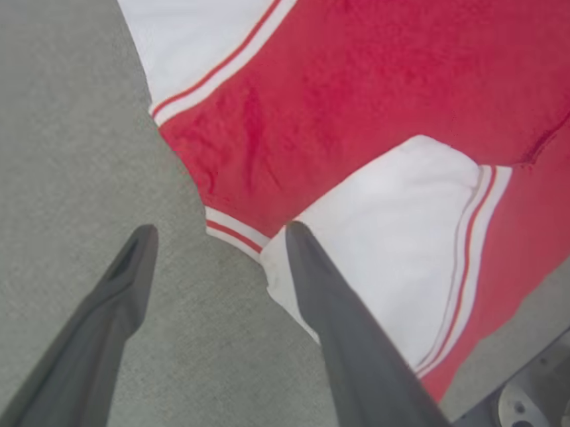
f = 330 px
Question: Guess how far the spot at (22, 372) is from the lens. Answer in mm. A rough figure will do.
Answer: The spot at (22, 372) appears at a camera distance of 191mm.

Question: Guess how far the spot at (40, 76) is from the lens. Answer in mm. A rough figure will do.
Answer: The spot at (40, 76) appears at a camera distance of 215mm.

Question: Guess how far the spot at (109, 291) is from the lens. Answer in mm. A rough figure will do.
Answer: The spot at (109, 291) appears at a camera distance of 74mm.

Question: Guess how far the spot at (170, 242) is from the lens. Answer in mm. A rough figure will do.
Answer: The spot at (170, 242) appears at a camera distance of 202mm.

Question: Guess how far the spot at (476, 208) is from the lens. Answer in mm. A rough figure will do.
Answer: The spot at (476, 208) appears at a camera distance of 209mm.

Question: Guess how far the spot at (537, 249) is from the lens. Answer in mm. A rough figure will do.
Answer: The spot at (537, 249) appears at a camera distance of 214mm.

Question: What's the z-distance of the spot at (382, 298) from the camera? Answer in mm. A rough figure will do.
Answer: From where the picture was taken, the spot at (382, 298) is about 200mm away.

